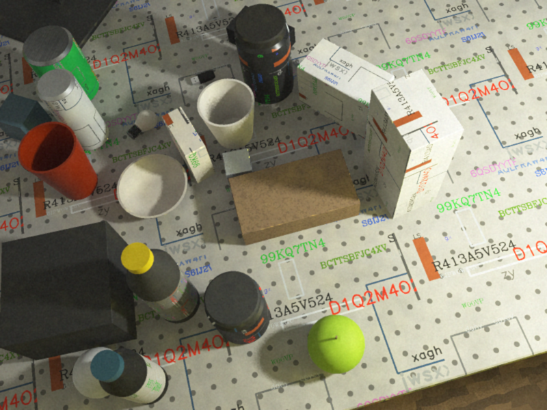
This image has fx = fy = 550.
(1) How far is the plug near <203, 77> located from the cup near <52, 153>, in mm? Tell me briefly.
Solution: 254 mm
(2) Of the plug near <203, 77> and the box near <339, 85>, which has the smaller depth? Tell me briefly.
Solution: The box is closer.
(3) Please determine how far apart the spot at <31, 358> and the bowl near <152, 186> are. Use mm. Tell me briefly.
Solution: The distance is about 275 mm.
